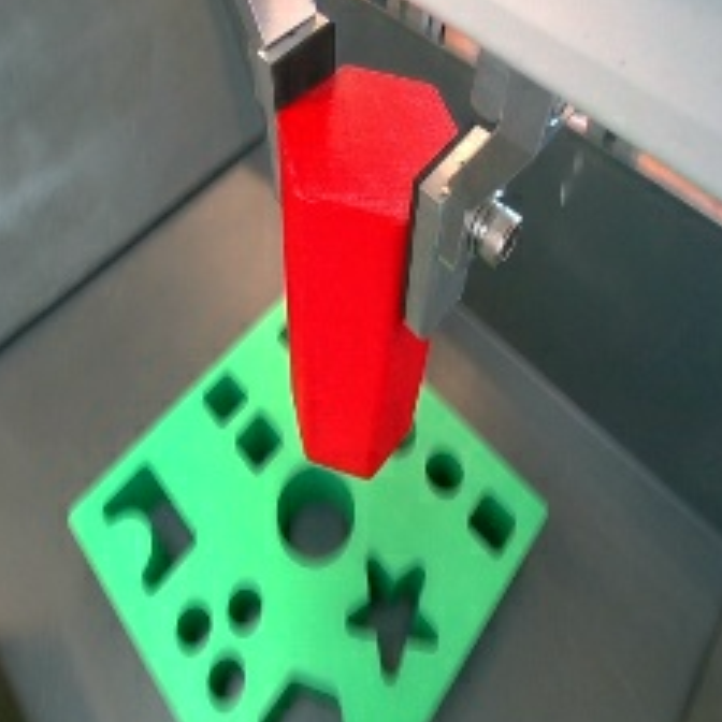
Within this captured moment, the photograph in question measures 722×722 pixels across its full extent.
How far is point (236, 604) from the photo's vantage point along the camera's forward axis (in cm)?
31.8

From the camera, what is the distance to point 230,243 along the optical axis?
50.2 cm

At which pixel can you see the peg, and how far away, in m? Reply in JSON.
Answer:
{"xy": [349, 291], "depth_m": 0.135}

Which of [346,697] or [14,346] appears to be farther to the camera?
[14,346]

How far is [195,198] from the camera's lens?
529 millimetres

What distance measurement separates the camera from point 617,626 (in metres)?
0.362

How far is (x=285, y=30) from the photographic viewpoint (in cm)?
13.2

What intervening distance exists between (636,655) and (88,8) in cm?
59.3

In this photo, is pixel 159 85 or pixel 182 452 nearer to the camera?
pixel 182 452

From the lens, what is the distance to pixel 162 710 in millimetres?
323

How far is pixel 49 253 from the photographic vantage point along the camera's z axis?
45.1 cm

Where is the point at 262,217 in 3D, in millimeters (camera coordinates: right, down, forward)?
(-103, -113, 520)

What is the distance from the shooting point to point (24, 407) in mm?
413

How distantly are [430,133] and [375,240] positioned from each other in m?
0.030

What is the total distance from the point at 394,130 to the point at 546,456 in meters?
0.332

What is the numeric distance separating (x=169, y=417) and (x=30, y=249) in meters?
0.214

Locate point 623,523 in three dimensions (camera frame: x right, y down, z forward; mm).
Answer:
(200, 93, 395)

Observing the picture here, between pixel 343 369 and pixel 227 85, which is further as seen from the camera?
pixel 227 85
